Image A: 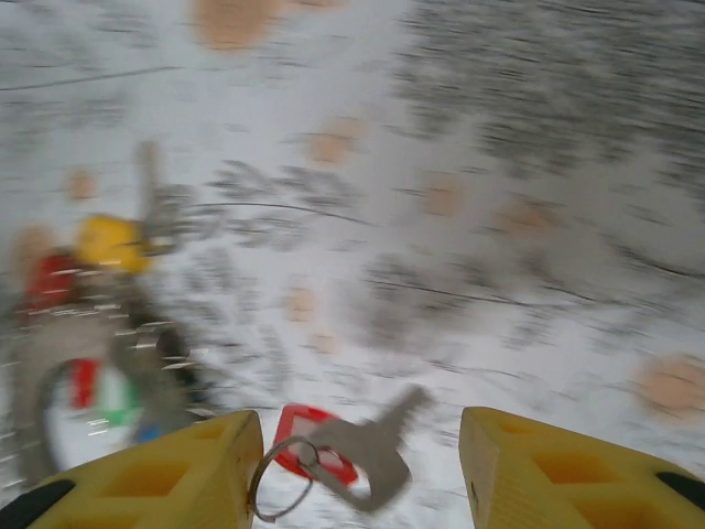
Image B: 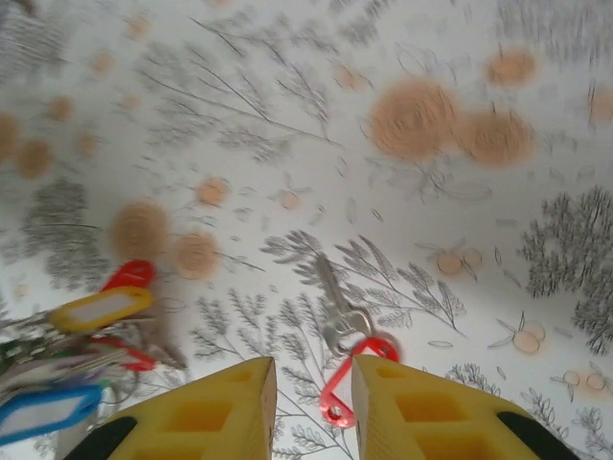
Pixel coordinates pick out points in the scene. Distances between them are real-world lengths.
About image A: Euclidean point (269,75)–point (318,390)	129 mm
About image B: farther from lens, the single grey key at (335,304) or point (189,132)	Point (189,132)
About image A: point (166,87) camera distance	193 mm
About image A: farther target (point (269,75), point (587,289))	Point (269,75)
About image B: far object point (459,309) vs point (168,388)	Point (168,388)
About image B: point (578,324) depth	166 mm
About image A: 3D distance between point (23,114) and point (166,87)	100 mm
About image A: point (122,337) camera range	204 mm
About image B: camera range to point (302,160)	210 mm
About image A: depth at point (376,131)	159 mm
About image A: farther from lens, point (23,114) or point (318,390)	Point (23,114)
